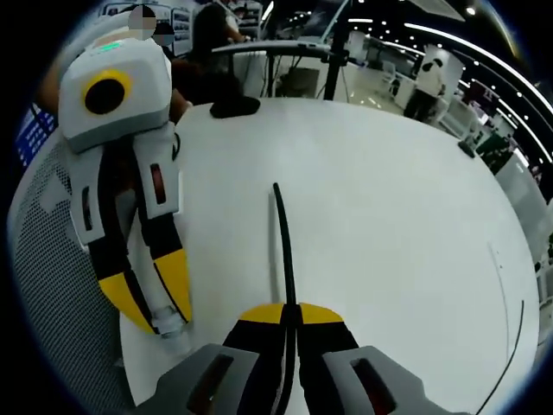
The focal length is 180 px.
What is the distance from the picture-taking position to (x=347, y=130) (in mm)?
305

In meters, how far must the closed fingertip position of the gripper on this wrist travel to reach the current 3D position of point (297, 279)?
0.025

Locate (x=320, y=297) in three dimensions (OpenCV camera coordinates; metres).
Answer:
(0.031, 0.070, 0.140)

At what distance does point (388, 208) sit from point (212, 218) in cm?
20.4

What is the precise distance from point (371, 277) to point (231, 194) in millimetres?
169

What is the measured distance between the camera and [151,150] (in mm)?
88

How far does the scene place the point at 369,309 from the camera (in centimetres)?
13.4

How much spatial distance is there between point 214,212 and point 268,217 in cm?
5.7

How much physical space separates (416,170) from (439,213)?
9.4 cm

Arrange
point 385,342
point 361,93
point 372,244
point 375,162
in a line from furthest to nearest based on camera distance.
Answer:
point 361,93
point 375,162
point 372,244
point 385,342

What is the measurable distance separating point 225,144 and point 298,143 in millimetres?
111

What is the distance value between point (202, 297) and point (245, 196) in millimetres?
113

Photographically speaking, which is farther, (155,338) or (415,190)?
(415,190)

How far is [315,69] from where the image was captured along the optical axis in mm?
1309

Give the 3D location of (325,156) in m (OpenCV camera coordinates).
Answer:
(0.058, -0.083, 0.248)

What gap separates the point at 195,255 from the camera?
0.153 metres

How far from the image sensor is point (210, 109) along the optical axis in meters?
0.304

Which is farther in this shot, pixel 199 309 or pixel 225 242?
pixel 225 242

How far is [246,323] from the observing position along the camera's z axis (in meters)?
0.074

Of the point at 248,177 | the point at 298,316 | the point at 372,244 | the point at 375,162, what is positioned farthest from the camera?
the point at 375,162

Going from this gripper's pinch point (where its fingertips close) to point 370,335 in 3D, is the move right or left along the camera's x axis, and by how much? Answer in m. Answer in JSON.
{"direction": "right", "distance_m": 0.070}

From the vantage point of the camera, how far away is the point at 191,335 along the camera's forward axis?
11.1cm

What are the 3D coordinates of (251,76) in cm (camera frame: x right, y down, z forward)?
(-26.2, -108.2, 111.7)

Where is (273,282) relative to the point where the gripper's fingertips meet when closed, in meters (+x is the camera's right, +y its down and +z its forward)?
(-0.013, -0.005, 0.021)

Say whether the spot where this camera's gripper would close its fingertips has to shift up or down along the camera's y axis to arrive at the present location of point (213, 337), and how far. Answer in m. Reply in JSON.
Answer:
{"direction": "down", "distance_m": 0.036}

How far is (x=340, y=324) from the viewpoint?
0.072 meters

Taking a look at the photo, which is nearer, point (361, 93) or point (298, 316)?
point (298, 316)
